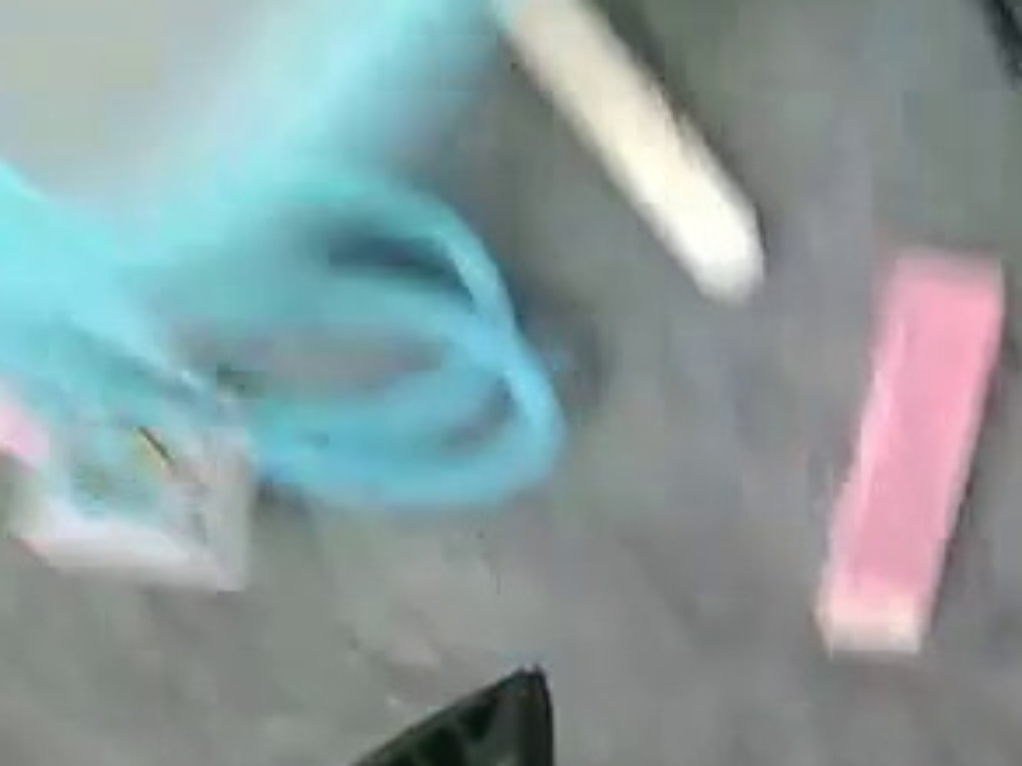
Suppose wrapping paper unrolled sideways across the frame reached the small tag at (124, 501) first and the white stick at (614, 117) second. Which edge, left or right, did it start at? -> Left
Would shifting the small tag at (124, 501) to the right, in the camera's view, reduce its clearance from the pink eraser at (911, 449)? -> Yes
If the white stick at (614, 117) tows the pink eraser at (911, 449) behind it, which way is the pair heading in the image, right or left? -> Left
If objects were handed over in order from the top of the image to the bottom, which of the white stick at (614, 117) or the small tag at (124, 501) would be handed over last? -> The small tag
